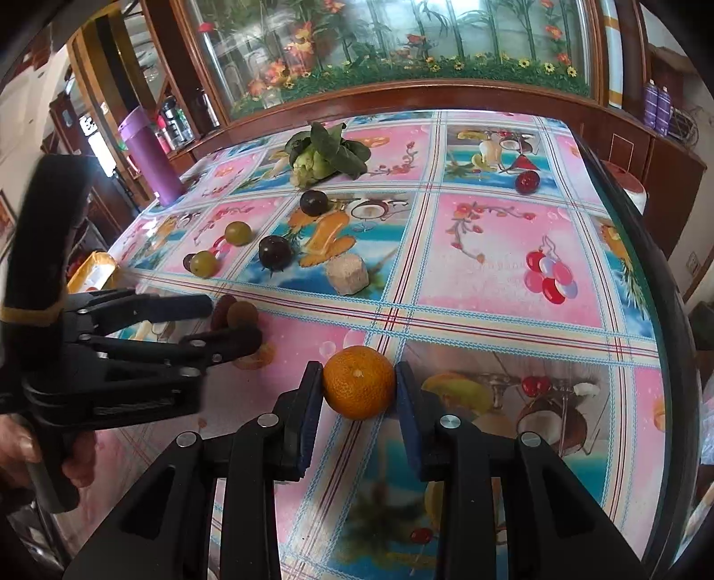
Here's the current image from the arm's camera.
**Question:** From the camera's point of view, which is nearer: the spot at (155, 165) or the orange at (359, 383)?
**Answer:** The orange at (359, 383).

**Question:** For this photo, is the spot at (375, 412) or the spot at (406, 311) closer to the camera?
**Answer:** The spot at (375, 412).

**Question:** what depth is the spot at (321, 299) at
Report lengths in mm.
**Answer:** 178mm.

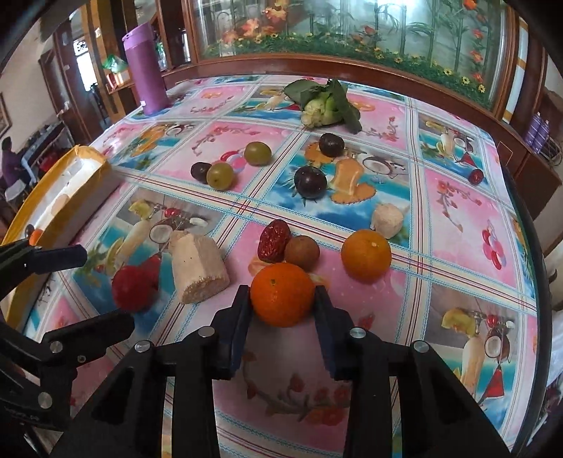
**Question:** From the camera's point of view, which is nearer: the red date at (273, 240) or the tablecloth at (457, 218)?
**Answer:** The red date.

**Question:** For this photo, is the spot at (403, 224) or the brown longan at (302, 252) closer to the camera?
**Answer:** The brown longan at (302, 252).

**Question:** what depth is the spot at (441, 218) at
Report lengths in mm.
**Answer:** 158mm.

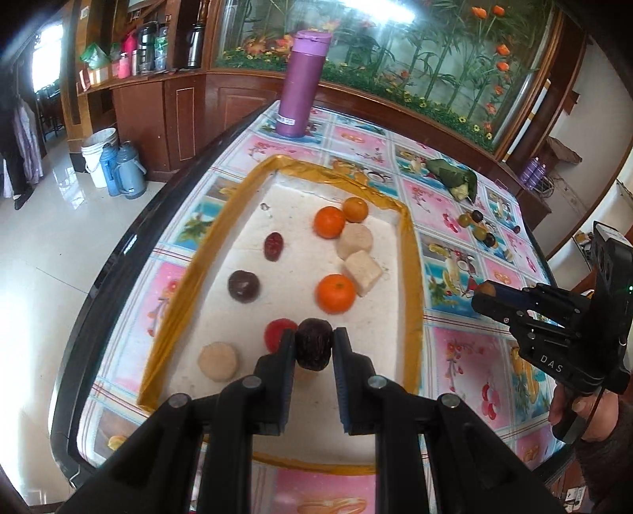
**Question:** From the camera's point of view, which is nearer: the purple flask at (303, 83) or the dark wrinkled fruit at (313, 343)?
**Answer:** The dark wrinkled fruit.

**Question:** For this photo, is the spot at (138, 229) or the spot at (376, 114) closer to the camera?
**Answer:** The spot at (138, 229).

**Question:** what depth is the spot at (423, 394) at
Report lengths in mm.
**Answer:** 190mm.

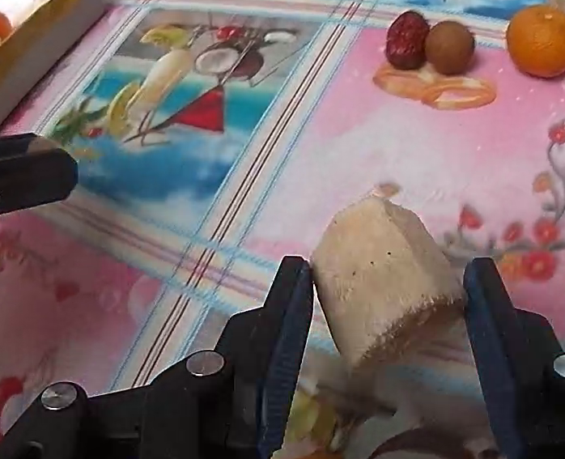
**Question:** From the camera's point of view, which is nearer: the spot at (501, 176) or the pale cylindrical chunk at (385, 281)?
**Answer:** The pale cylindrical chunk at (385, 281).

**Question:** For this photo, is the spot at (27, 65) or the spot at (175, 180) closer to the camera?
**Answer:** The spot at (175, 180).

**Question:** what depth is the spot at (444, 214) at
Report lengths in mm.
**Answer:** 166mm.

